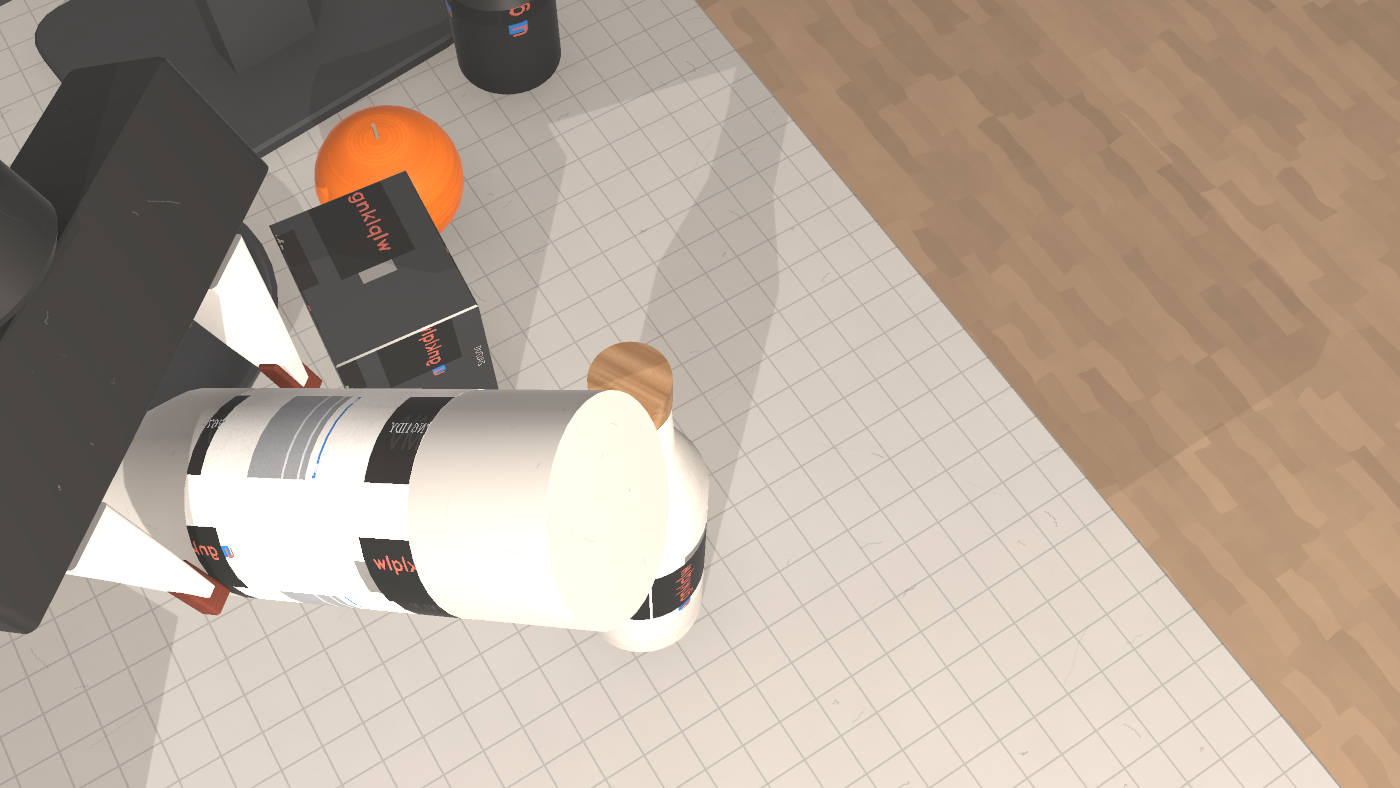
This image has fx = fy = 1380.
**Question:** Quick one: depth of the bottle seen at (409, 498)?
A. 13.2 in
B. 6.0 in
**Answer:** A. 13.2 in

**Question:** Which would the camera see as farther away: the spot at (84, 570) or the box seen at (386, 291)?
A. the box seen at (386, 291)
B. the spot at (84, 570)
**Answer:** A. the box seen at (386, 291)

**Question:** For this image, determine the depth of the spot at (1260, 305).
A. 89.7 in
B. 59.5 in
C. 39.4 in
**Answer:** B. 59.5 in

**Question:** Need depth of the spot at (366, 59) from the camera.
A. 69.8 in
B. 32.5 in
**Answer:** B. 32.5 in

